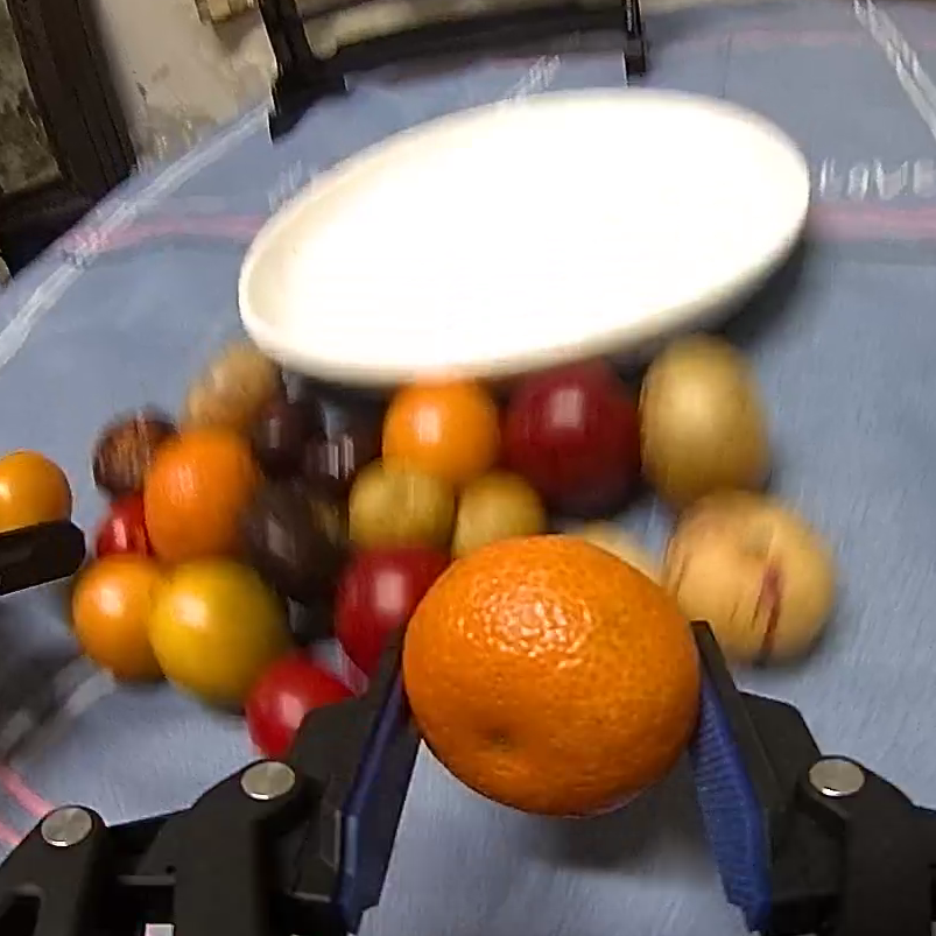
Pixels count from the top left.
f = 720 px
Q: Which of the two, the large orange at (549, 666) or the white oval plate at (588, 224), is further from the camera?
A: The white oval plate.
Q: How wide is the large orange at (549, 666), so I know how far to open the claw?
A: 4.3 centimeters.
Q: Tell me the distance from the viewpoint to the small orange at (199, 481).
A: 19.4 centimeters.
